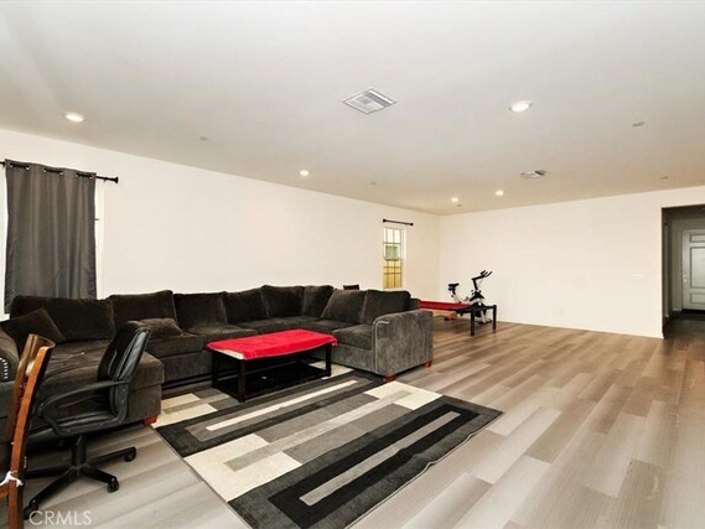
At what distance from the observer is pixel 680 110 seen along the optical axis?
10.4 feet

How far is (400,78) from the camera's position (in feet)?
8.37

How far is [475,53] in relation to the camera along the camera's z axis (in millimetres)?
2259

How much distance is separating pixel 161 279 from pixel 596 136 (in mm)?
5445

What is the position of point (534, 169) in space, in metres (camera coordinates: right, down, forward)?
(2.57, -1.36, 5.04)

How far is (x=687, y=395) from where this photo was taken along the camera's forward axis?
3620mm

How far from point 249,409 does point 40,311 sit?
87.8 inches

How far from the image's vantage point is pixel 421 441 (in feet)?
8.52

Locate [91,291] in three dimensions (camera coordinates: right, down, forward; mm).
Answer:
(-3087, 321, 3886)

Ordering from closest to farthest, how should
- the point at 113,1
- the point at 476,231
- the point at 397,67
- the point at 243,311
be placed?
the point at 113,1, the point at 397,67, the point at 243,311, the point at 476,231

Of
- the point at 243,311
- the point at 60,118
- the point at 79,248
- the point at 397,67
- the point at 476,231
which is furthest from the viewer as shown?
the point at 476,231

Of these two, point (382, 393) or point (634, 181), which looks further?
point (634, 181)

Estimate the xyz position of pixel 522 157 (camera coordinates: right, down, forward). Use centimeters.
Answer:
(215, -136, 452)

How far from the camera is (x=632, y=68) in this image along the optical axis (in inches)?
97.7

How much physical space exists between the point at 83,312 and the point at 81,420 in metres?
2.19

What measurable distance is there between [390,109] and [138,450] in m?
3.34

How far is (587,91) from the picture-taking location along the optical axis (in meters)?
2.78

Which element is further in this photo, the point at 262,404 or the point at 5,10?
the point at 262,404

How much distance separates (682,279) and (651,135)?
8.63 meters

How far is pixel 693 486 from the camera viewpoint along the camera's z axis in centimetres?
216

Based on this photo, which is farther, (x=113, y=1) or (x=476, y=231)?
(x=476, y=231)

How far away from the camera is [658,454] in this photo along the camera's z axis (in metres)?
2.51

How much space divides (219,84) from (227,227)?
2.94 metres
